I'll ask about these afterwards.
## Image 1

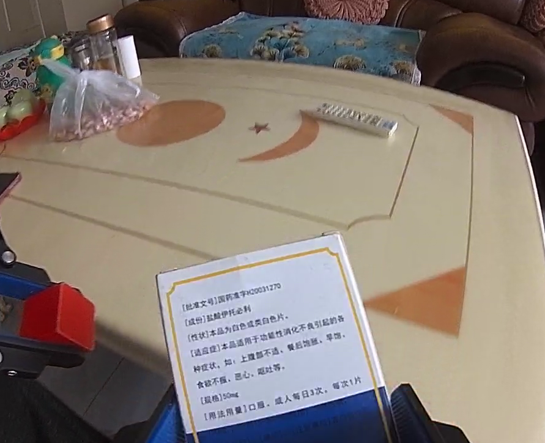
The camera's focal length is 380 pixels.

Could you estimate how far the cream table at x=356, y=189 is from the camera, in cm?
48.7 cm
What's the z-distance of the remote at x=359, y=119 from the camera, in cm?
60.8 cm
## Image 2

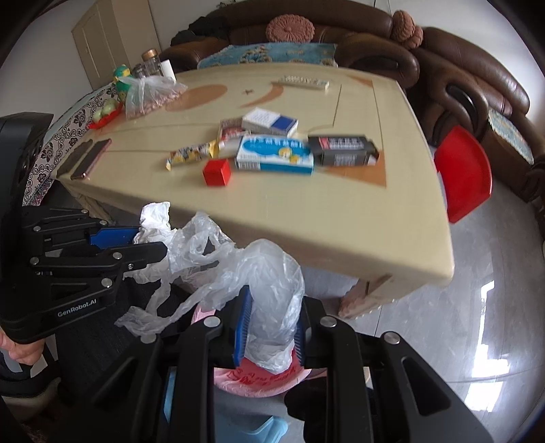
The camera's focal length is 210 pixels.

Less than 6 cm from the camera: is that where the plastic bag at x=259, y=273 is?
No
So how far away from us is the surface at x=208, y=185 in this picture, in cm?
30.0 cm
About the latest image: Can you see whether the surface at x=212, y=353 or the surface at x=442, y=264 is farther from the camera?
The surface at x=442, y=264
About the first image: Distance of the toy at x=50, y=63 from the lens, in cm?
66.5 cm
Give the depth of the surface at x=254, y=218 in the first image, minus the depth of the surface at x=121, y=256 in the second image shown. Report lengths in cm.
33.5 cm
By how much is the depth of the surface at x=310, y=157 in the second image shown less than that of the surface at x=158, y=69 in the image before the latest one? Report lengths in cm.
67.3 cm
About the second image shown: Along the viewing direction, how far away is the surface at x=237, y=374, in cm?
38.0 cm
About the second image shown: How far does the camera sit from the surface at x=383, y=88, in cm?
49.6 cm
